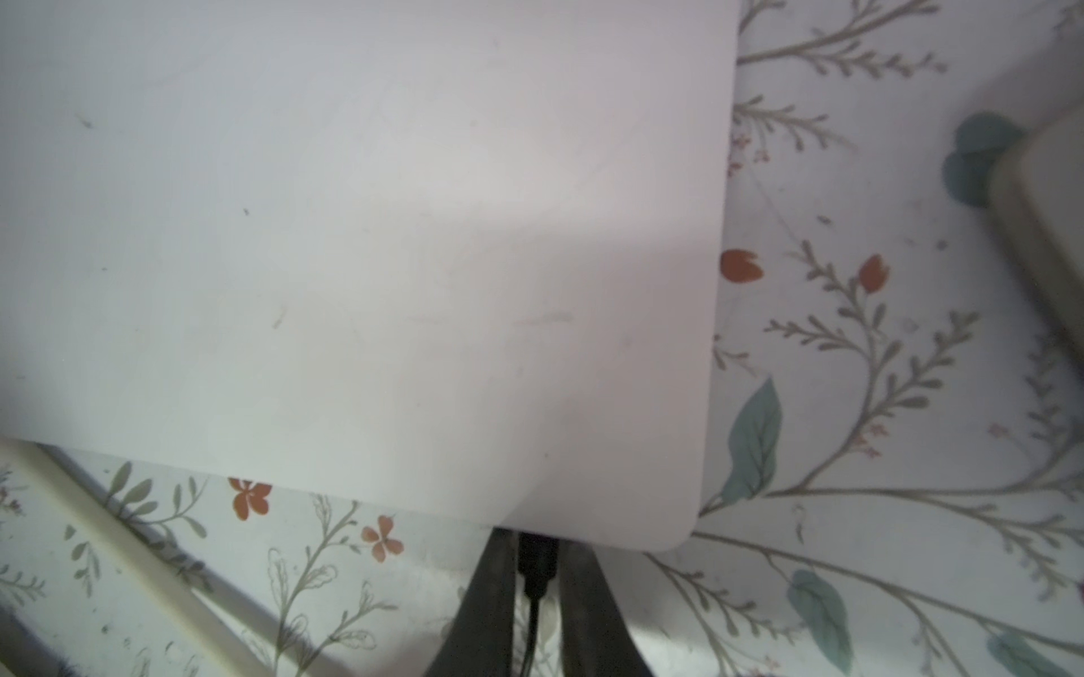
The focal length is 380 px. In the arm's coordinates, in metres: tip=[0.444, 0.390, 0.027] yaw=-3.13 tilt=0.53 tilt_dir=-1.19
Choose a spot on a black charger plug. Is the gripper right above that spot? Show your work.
Black charger plug: pixel (537, 565)
Spot straight below the gripper: (539, 547)
Offset right in the image ≈ 0.000 m
Offset up in the image ≈ -0.004 m
Image right, in the arm's axes = (cos(yaw), sin(yaw)) = (cos(-3.13), sin(-3.13)) = (-1.000, -0.012)
Image up, in the arm's axes = (-sin(yaw), cos(yaw)) = (0.012, -1.000)
Move = offset right × image right + offset up × image up = 0.000 × (-1.000, -0.012) + (-0.004) × (0.012, -1.000) = (0.000, 0.004) m
New position = tip + move = (0.444, 0.390) + (0.000, 0.004) = (0.444, 0.394) m
Length of the move = √(0.000² + 0.004²) = 0.004 m
Lined up (within 0.02 m)? 0.004 < 0.02, so yes
